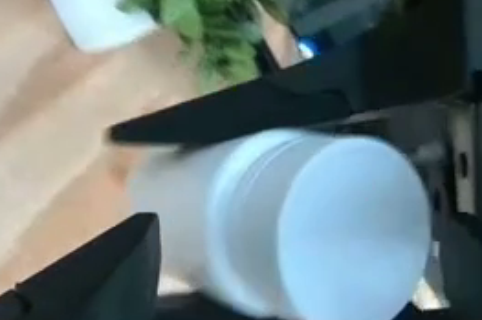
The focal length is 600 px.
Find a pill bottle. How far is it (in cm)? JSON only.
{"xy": [290, 229], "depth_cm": 10.5}
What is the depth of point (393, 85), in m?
0.12
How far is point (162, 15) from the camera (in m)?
0.30
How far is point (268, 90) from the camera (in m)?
0.12
